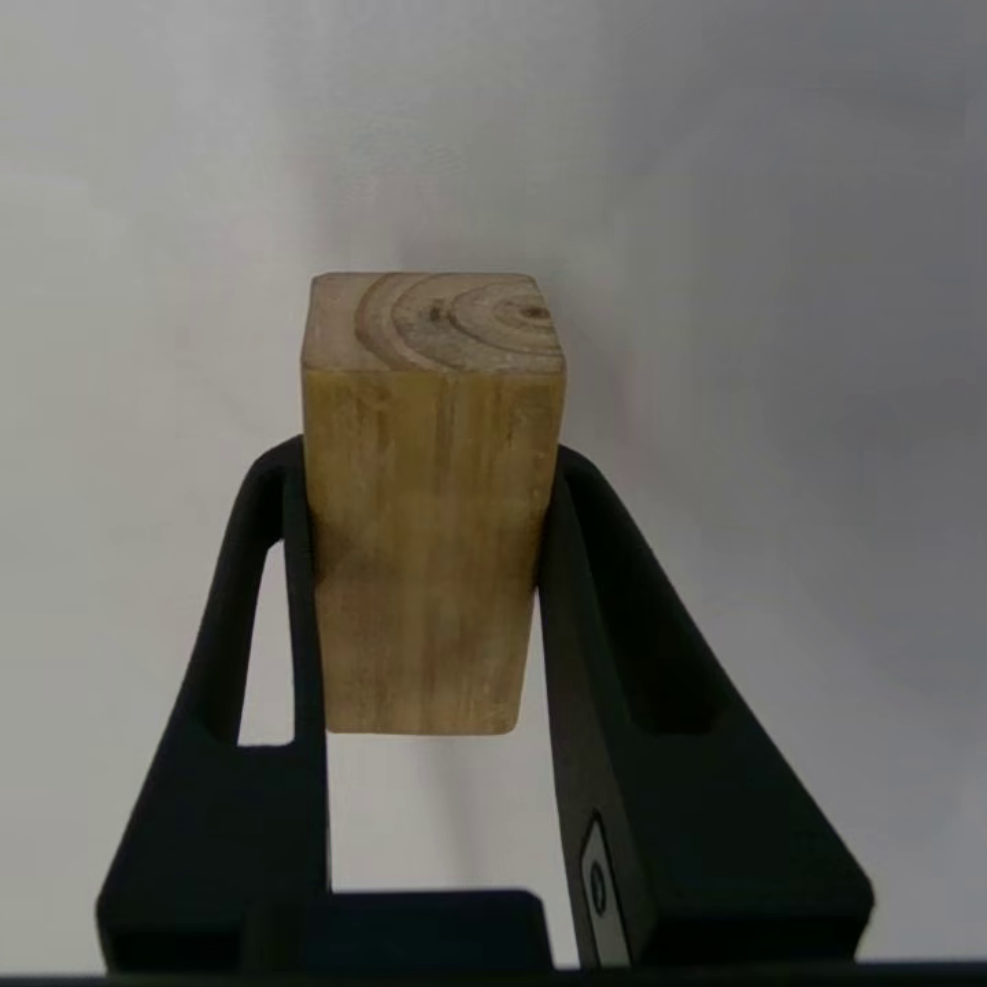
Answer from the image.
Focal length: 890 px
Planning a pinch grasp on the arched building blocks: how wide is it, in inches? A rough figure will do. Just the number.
1
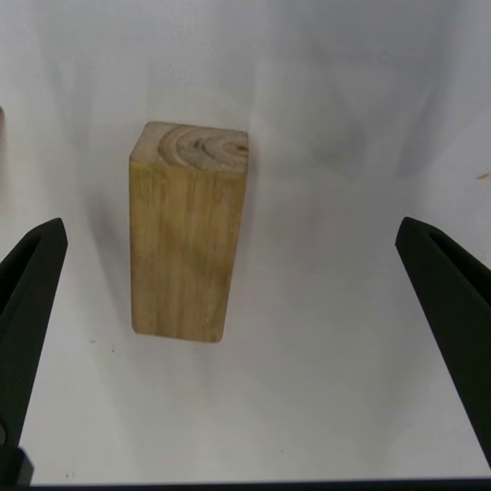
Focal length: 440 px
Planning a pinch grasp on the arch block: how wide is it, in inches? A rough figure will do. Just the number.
1
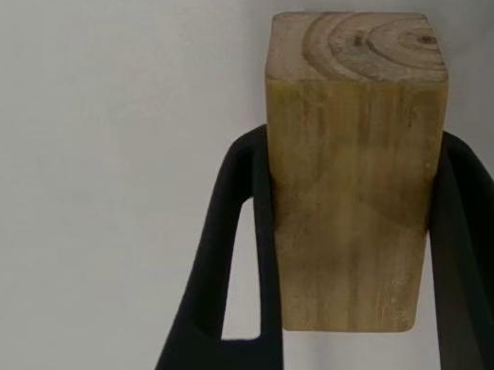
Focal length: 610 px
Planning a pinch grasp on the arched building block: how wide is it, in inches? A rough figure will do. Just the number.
1
